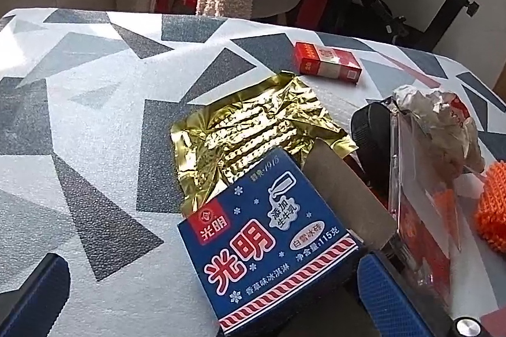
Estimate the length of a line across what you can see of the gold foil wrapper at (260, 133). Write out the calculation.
True size ≈ 13.2 cm
Opposite edges: (174, 166), (326, 109)
Size in the image = √((326 − 174)² + (166 − 109)²) = 162 px
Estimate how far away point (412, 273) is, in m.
0.188
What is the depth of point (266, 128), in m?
0.265
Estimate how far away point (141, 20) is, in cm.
52.9
